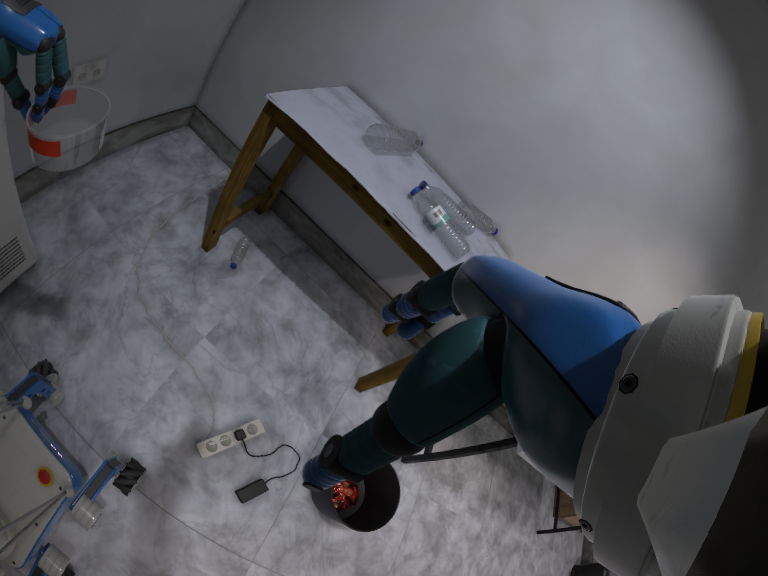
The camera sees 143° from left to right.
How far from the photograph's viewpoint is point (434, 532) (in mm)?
1195

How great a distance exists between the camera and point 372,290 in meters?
1.613

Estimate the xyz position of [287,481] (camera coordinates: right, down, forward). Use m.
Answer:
(-0.357, 0.715, 0.948)

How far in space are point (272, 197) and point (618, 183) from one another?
152.4 centimetres

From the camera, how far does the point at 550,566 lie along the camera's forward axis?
1.548 meters

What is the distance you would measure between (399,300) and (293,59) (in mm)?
1343

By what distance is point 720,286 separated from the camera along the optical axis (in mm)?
859

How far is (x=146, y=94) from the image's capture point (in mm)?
905

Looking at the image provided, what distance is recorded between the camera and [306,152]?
0.760 m

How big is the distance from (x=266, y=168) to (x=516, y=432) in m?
1.599

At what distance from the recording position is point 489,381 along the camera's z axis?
78mm

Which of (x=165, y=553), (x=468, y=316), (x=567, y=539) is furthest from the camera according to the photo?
(x=567, y=539)

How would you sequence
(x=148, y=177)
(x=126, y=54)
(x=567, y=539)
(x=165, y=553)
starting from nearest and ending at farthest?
(x=165, y=553) → (x=126, y=54) → (x=148, y=177) → (x=567, y=539)

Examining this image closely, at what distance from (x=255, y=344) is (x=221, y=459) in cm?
47.4

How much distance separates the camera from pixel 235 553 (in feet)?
2.221

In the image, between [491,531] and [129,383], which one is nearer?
[129,383]

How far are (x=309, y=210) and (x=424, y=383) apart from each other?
1.485m

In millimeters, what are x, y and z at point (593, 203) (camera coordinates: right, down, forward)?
(816, -329, 980)

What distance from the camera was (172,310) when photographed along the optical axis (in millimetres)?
966

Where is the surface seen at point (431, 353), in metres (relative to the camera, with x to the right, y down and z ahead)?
(0.014, 0.019, 0.089)

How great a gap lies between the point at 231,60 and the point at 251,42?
0.153 m

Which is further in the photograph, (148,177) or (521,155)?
(148,177)
